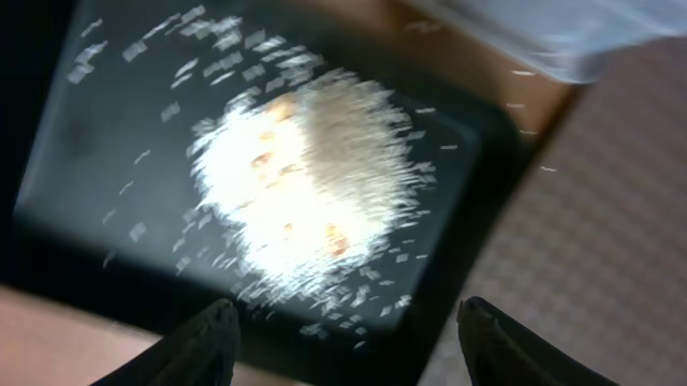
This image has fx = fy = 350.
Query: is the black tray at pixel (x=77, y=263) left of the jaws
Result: Yes
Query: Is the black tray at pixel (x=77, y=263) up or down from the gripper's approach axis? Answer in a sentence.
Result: You'd move down.
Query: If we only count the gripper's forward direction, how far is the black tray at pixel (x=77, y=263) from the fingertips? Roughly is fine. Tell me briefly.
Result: Estimated 0.10 m.
